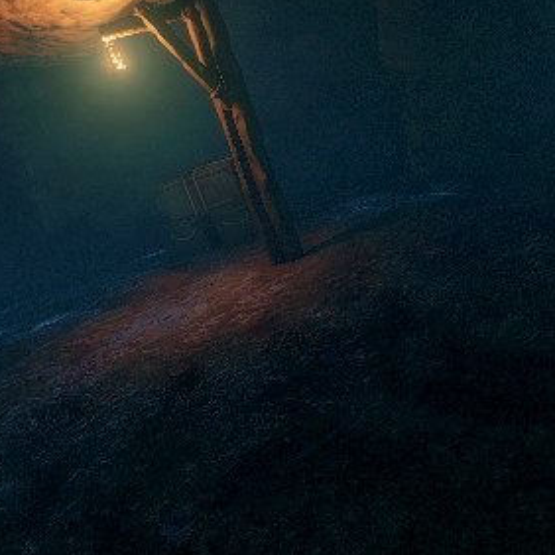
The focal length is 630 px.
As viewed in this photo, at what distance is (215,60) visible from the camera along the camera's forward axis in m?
9.49

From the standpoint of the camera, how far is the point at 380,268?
26.6ft

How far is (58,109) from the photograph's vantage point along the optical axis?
16024 mm

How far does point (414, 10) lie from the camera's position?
1160cm

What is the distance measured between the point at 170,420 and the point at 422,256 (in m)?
3.84

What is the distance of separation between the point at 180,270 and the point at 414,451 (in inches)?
347

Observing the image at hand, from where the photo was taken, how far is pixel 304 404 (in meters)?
5.16

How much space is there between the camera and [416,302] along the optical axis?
6606mm

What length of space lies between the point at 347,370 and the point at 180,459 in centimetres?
173

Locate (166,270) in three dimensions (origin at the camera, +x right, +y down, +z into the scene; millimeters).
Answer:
(-2289, -108, 12733)

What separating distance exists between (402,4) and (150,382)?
27.6 ft

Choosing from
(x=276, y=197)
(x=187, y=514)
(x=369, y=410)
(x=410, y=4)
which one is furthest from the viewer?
(x=410, y=4)

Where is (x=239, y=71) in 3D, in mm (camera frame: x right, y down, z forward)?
(-596, -3035, 9526)

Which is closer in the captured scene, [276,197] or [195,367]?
[195,367]

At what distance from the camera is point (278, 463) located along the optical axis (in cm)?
440

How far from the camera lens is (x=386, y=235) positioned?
973 centimetres

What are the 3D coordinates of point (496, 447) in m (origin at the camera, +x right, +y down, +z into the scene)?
(1.31, 1.03, 3.82)

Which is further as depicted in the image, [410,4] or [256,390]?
[410,4]

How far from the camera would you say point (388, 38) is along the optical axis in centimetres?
1195

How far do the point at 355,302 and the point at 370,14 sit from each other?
8.22m

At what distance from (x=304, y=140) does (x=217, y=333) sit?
30.7 ft

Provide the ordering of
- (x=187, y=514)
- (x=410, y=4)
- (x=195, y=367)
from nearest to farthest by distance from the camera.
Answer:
(x=187, y=514) < (x=195, y=367) < (x=410, y=4)

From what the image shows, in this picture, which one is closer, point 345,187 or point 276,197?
point 276,197
